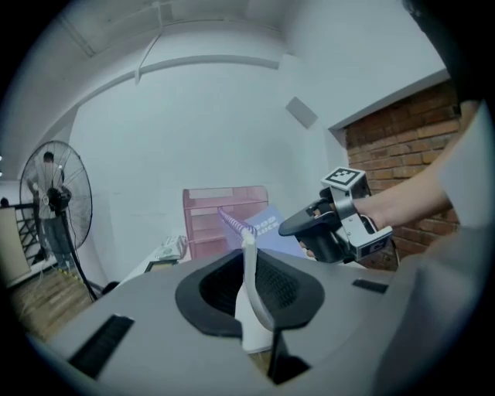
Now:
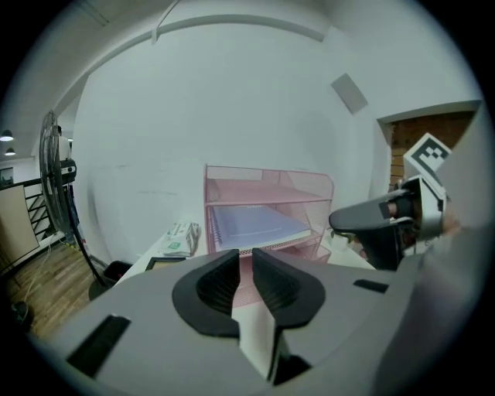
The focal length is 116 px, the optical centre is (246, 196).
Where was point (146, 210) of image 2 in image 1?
[140, 231]
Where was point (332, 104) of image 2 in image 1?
[287, 124]
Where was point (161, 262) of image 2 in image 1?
[158, 264]
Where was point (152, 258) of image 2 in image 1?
[150, 262]
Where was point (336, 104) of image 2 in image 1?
[290, 124]
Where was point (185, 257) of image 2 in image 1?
[176, 260]
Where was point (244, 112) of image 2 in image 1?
[214, 144]
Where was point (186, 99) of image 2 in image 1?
[168, 136]
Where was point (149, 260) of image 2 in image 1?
[147, 264]
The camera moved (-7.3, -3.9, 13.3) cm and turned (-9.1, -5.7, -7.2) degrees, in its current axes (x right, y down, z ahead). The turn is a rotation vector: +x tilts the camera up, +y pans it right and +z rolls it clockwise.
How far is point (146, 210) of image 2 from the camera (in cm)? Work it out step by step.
Same point in image 1: (140, 231)
Lens distortion: too large to triangulate
Depth by eye ≈ 54.7 cm
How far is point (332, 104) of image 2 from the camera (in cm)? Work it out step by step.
Same point in image 1: (287, 124)
Lens distortion: too large to triangulate
Depth by eye ≈ 48.2 cm
